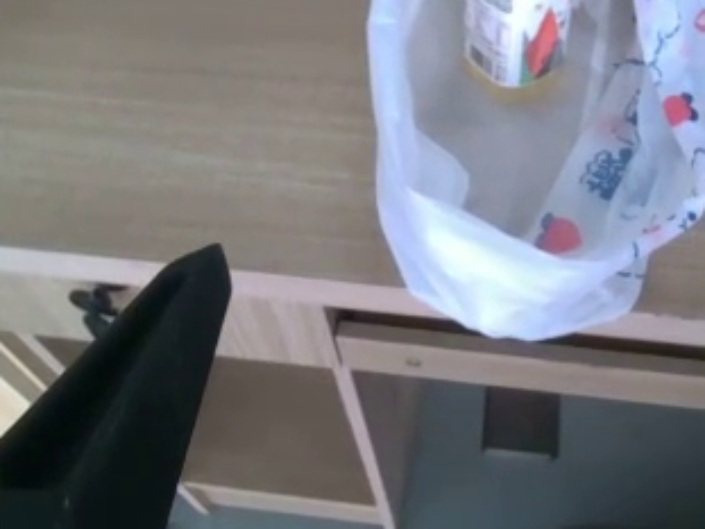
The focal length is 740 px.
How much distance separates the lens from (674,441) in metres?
1.048

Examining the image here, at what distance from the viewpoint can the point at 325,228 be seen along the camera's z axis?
0.456 m

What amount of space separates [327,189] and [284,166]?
0.035 meters

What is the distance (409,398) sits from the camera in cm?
96.6

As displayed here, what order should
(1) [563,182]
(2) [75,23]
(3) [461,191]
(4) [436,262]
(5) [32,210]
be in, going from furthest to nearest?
(2) [75,23] > (5) [32,210] > (1) [563,182] > (3) [461,191] > (4) [436,262]

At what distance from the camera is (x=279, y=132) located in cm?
50.6

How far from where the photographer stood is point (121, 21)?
58.8 cm

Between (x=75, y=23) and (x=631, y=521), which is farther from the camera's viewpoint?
(x=631, y=521)

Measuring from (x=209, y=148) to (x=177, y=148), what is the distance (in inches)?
0.81

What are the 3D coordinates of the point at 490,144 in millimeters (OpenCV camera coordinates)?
(90, -77, 480)

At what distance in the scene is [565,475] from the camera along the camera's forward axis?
104.4 centimetres

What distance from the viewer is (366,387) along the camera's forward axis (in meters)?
0.663

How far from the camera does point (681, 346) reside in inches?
18.81

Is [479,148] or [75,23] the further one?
[75,23]

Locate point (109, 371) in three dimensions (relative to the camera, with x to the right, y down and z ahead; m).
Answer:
(-0.032, 0.014, 0.103)

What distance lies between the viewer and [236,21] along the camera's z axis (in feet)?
1.891

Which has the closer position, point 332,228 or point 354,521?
point 332,228

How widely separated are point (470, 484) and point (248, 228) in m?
0.721

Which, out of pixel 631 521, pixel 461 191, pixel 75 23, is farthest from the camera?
pixel 631 521

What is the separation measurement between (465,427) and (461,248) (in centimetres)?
81.5

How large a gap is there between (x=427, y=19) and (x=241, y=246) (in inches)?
7.16

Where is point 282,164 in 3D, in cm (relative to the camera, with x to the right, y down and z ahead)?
(-4.3, -6.2, 48.9)

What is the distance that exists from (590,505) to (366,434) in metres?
0.484
